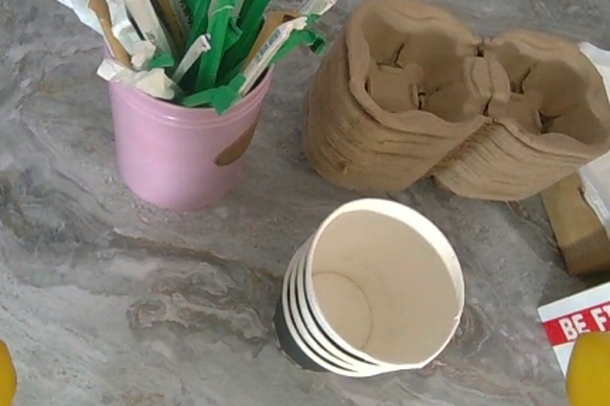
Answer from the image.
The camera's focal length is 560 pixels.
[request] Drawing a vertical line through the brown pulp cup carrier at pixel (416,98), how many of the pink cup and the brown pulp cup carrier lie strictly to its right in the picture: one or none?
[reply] None
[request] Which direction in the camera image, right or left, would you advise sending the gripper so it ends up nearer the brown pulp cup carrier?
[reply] Right
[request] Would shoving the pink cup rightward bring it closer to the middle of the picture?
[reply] Yes
